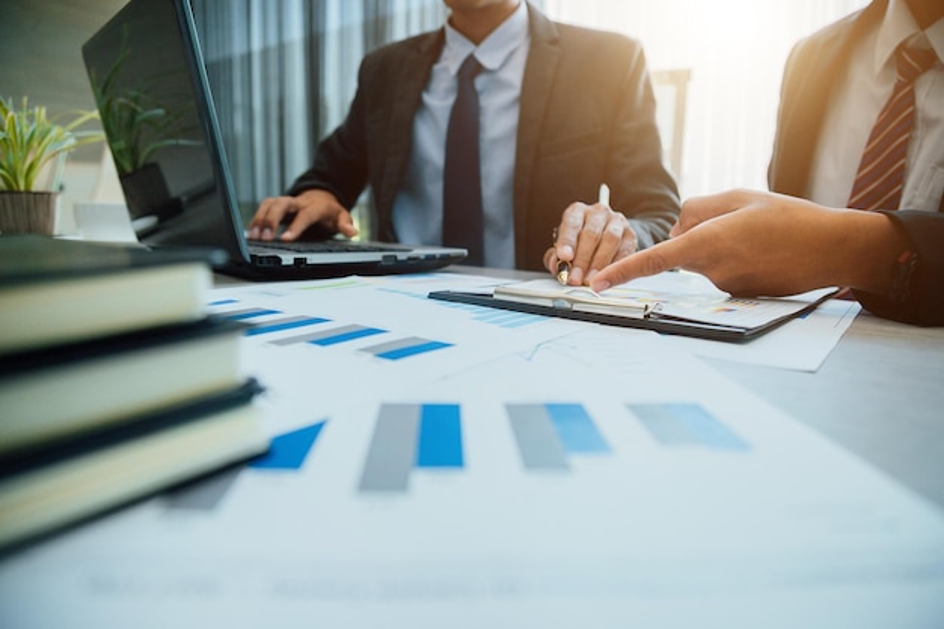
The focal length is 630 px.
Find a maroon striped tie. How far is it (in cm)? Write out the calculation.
Pixel: (890, 138)
Edge pixels: (869, 208), (917, 49)
Apparent size = sqrt((917 - 869)^2 + (208 - 49)^2) = 166 px
Actual size ≈ 23.3 cm
Depth = focal length * actual size / apparent size = 630 * 23.3 / 166 = 88.4 cm
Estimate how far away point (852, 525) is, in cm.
25.2
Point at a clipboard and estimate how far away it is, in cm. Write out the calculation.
Pixel: (649, 314)
Edge pixels: (429, 296), (836, 293)
Apparent size = sqrt((836 - 429)^2 + (296 - 293)^2) = 407 px
Actual size ≈ 30.6 cm
Depth = focal length * actual size / apparent size = 630 * 30.6 / 407 = 47.4 cm
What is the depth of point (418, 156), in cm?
123.2
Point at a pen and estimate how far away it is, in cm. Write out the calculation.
Pixel: (555, 237)
Edge pixels: (558, 282), (606, 186)
Apparent size = sqrt((606 - 558)^2 + (282 - 186)^2) = 107 px
Actual size ≈ 11.2 cm
Depth = focal length * actual size / apparent size = 630 * 11.2 / 107 = 65.9 cm
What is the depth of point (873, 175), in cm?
89.9
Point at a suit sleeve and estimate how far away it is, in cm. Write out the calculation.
Pixel: (641, 160)
Edge pixels: (635, 47), (650, 245)
Apparent size = sqrt((650 - 635)^2 + (245 - 47)^2) = 199 px
Actual size ≈ 34.5 cm
Depth = focal length * actual size / apparent size = 630 * 34.5 / 199 = 109.2 cm
